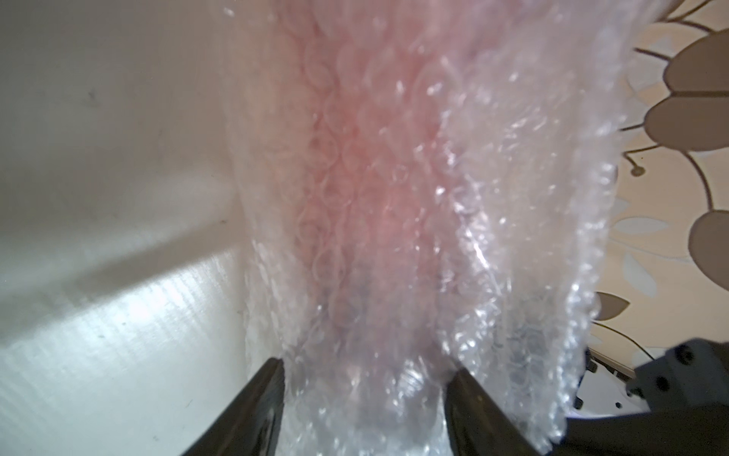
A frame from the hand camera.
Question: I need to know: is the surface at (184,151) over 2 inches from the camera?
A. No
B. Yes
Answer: B. Yes

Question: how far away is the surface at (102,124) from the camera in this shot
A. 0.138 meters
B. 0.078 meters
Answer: B. 0.078 meters

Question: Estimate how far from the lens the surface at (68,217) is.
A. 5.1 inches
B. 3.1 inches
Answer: B. 3.1 inches

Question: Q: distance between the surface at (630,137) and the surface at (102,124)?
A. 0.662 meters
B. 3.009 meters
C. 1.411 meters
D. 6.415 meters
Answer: A. 0.662 meters

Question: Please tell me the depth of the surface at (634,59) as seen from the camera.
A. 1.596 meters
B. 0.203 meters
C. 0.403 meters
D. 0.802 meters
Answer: C. 0.403 meters

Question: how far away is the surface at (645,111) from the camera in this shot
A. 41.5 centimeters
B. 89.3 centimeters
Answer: A. 41.5 centimeters

